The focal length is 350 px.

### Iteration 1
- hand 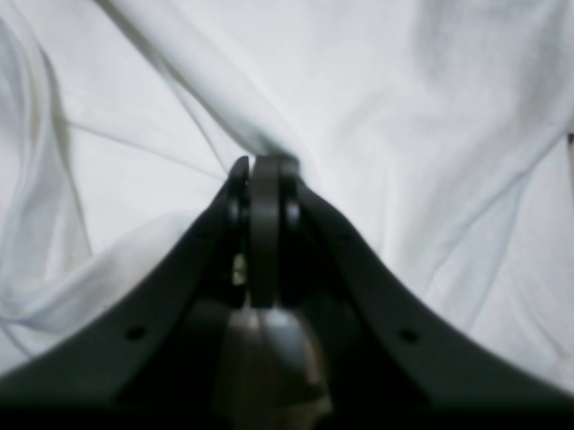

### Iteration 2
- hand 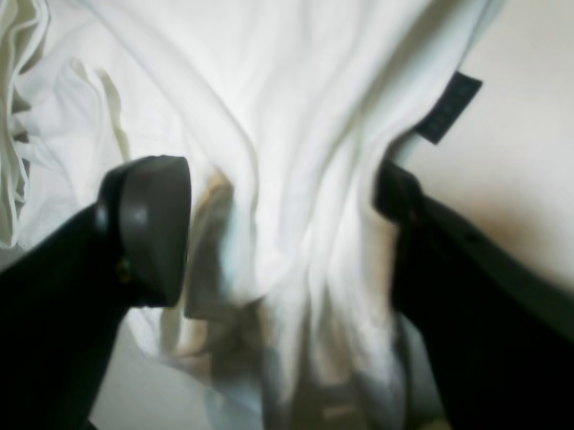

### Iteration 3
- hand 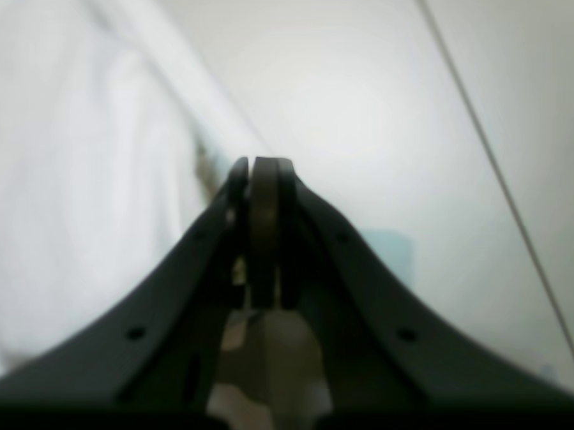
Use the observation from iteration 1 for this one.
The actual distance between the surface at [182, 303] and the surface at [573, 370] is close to thirteen centimetres.
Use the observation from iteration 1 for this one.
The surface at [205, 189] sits thirteen centimetres from the camera.
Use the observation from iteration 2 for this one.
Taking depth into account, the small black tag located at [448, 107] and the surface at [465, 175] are two centimetres apart.
